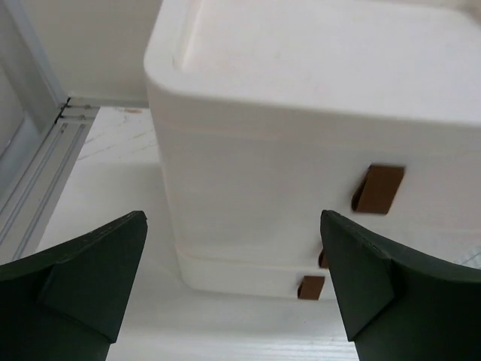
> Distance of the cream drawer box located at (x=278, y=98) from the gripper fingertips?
6.2cm
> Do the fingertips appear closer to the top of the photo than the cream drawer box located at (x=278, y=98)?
no
